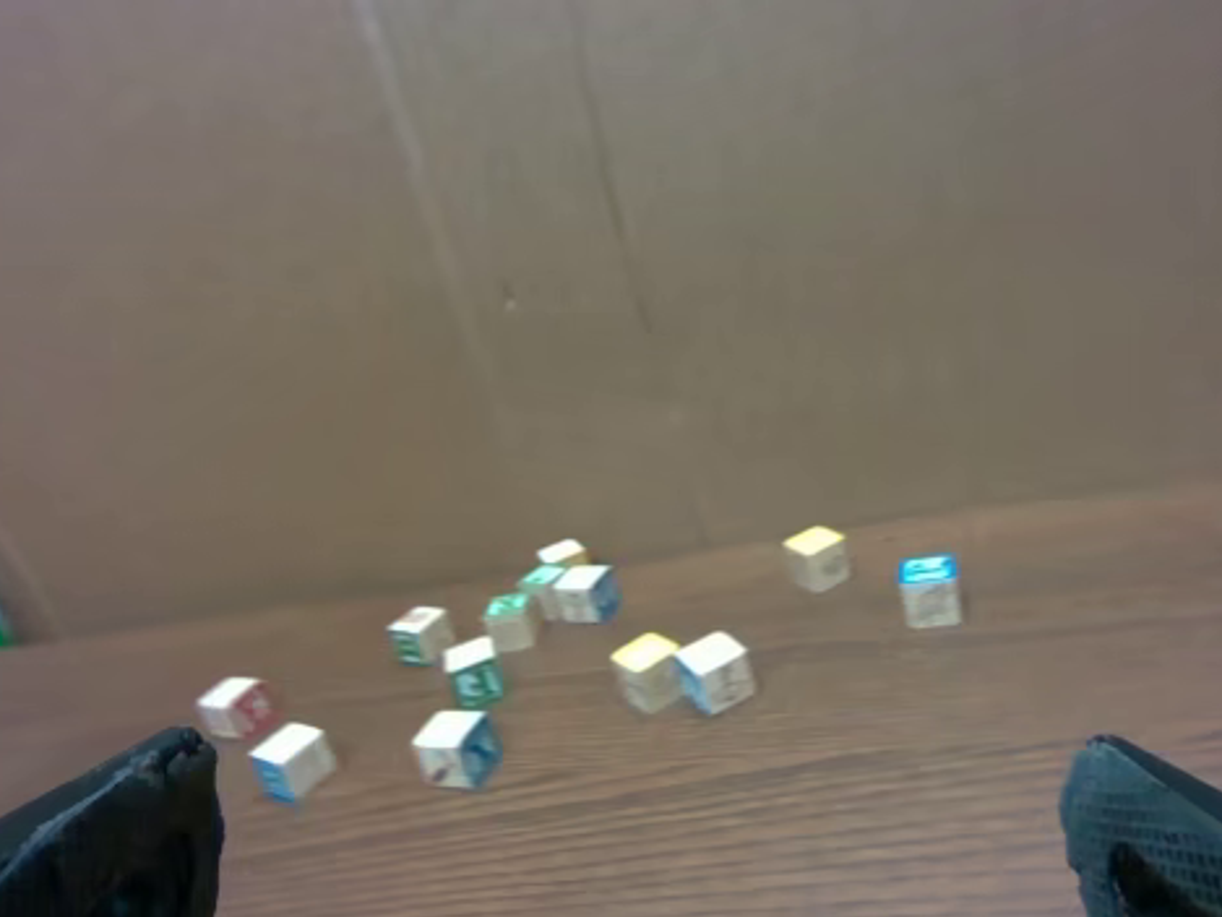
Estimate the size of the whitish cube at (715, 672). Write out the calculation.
True span ≈ 3.9 cm
Edges: (699, 639), (731, 705)
Apparent span = sqrt((731 - 699)^2 + (705 - 639)^2) = 73 px
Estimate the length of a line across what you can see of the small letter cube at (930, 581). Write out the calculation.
True span ≈ 4.0 cm
Edges: (930, 556), (930, 626)
Apparent span = 626 - 556 = 70 px
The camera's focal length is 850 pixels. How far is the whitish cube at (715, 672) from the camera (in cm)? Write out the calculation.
Depth = focal length * true span / apparent span = 850 * 3.9 / 73 = 45.4 cm
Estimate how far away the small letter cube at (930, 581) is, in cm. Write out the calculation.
Depth = focal length * true span / apparent span = 850 * 4.0 / 70 = 48.6 cm
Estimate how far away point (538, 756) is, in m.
0.470
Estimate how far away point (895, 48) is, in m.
0.516
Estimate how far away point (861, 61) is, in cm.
52.3
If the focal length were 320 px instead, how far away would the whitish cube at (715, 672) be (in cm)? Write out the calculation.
Depth = focal length * true span / apparent span = 320 * 3.9 / 73 = 17.1 cm
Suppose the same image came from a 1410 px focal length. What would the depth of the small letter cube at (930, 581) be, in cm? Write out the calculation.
Depth = focal length * true span / apparent span = 1410 * 4.0 / 70 = 80.6 cm
